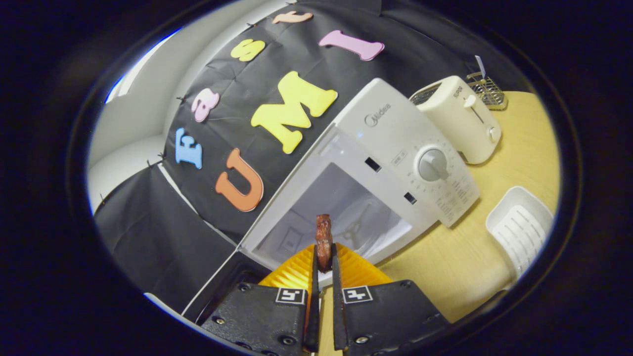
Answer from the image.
* **camera distance difference the surface at [253, 165] vs the surface at [346, 158]:** 51.0 cm
* **camera distance difference the surface at [364, 82] vs the surface at [255, 265]:** 24.1 cm
* **viewer distance to the surface at [326, 250]:** 11.6 cm
* **point-to-point distance the surface at [364, 82]–the surface at [218, 217]:** 101.7 cm
* **the surface at [218, 217] depth (from camera):** 73.3 cm
